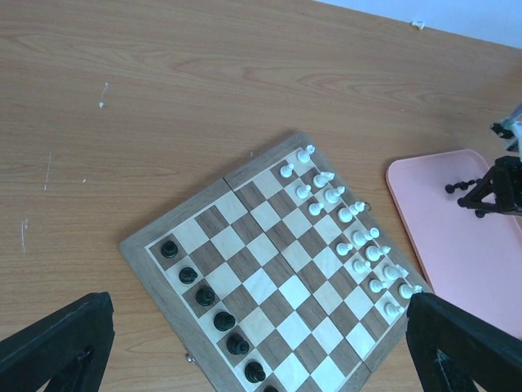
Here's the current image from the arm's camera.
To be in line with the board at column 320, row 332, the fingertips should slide 7 centimetres to the right.
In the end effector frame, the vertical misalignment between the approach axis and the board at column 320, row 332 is 22 centimetres down.
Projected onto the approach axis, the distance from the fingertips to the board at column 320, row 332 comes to 19 centimetres.
